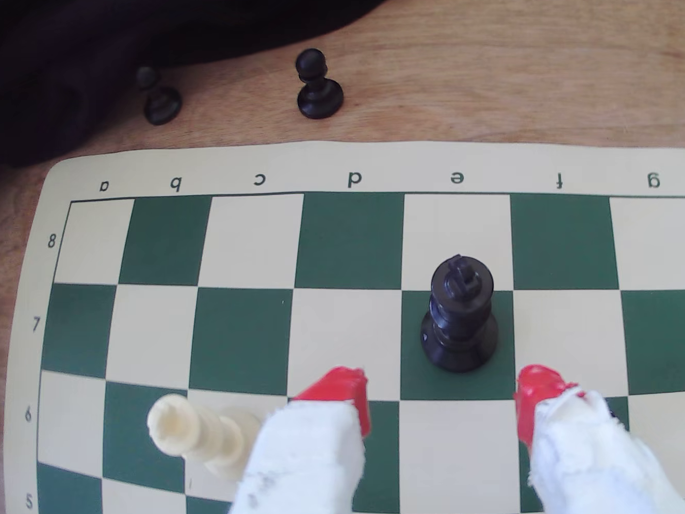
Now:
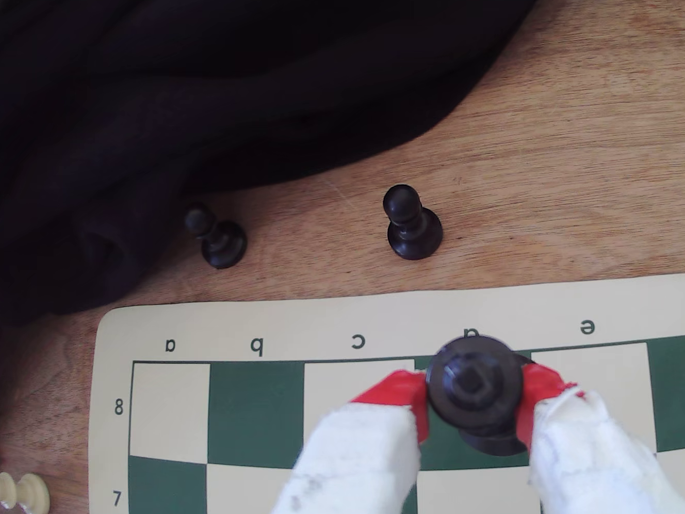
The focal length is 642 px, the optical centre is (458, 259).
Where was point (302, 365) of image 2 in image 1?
[210, 198]
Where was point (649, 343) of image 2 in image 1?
[512, 196]
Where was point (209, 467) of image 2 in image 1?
[119, 287]
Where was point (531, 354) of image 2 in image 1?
[405, 195]
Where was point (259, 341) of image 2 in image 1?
[178, 180]
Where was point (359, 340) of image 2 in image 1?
[261, 178]
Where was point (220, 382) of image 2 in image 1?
[140, 215]
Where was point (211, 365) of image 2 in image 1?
[135, 200]
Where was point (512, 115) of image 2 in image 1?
[417, 18]
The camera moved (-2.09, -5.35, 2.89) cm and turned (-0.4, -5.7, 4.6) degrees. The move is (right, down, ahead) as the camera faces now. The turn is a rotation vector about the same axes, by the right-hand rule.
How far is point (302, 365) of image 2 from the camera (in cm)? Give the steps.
Match in image 1: (210, 198)
Lens distortion: too large to triangulate
Depth by eye: about 20.6 cm
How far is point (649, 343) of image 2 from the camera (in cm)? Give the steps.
Match in image 1: (512, 196)
Lens distortion: too large to triangulate
Depth by eye: about 19.6 cm
